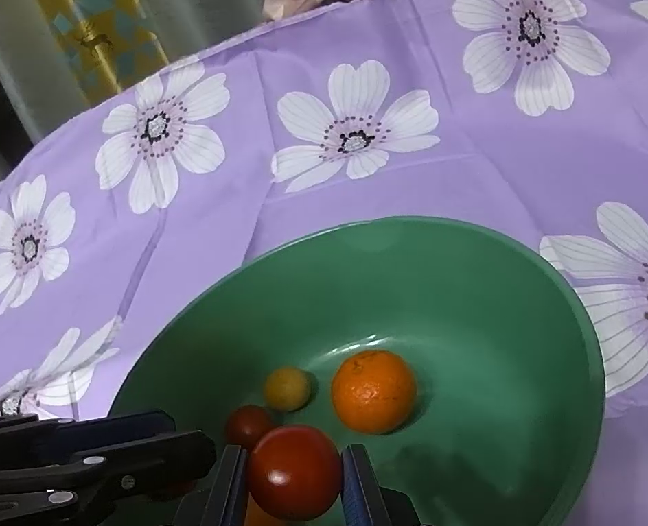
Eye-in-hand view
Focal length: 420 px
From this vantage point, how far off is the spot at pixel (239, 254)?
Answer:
35.6 centimetres.
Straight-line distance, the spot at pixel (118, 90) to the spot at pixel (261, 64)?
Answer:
52.2 centimetres.
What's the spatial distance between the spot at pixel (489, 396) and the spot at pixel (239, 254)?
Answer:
24.4 centimetres.
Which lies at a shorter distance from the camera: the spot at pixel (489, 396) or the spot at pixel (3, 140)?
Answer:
The spot at pixel (489, 396).
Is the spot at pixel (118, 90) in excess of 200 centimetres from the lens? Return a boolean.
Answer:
False
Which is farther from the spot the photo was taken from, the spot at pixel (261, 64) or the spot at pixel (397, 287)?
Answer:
The spot at pixel (261, 64).
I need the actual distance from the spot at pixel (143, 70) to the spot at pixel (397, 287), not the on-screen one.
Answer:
93.6 centimetres.
